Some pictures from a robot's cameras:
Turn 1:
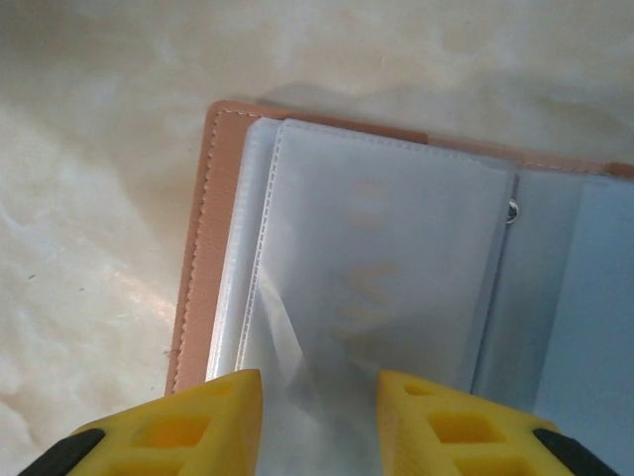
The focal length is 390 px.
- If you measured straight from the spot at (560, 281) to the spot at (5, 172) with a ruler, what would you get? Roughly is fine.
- 6 in
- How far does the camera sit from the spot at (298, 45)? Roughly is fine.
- 4 in
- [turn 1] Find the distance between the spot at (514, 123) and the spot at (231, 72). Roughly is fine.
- 3 in
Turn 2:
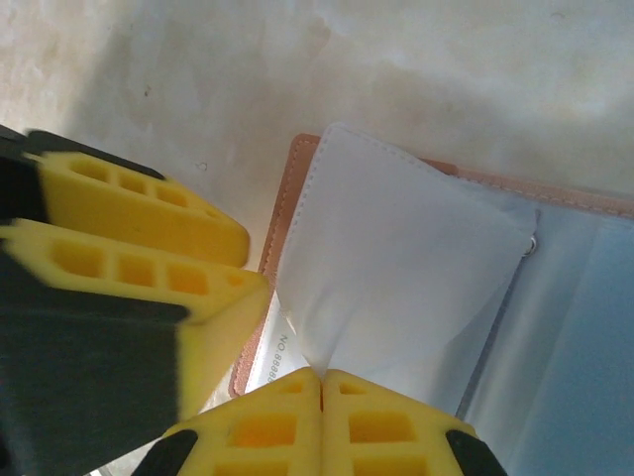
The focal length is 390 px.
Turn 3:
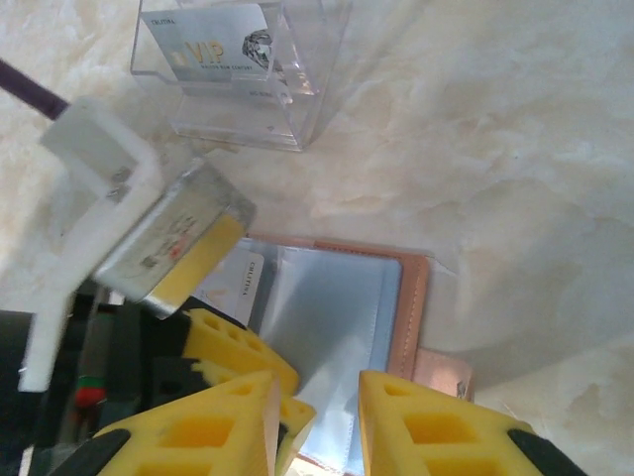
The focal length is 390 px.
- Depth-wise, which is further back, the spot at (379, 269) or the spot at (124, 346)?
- the spot at (379, 269)
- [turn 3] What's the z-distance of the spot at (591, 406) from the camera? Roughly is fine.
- 6 in
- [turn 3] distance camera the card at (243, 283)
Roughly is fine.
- 8 in
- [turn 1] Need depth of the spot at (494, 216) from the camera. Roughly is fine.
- 3 in
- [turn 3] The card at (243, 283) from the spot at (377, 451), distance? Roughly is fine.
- 6 in
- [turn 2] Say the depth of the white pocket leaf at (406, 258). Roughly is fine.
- 4 in
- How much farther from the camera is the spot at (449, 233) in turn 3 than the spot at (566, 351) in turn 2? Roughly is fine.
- 3 in
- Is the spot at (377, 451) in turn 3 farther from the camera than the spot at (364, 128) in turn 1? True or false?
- false
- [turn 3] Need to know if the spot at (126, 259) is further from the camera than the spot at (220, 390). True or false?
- true
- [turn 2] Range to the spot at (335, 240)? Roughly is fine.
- 5 in
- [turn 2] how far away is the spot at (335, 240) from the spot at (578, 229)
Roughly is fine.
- 3 in
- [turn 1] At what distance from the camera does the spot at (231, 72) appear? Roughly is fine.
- 4 in
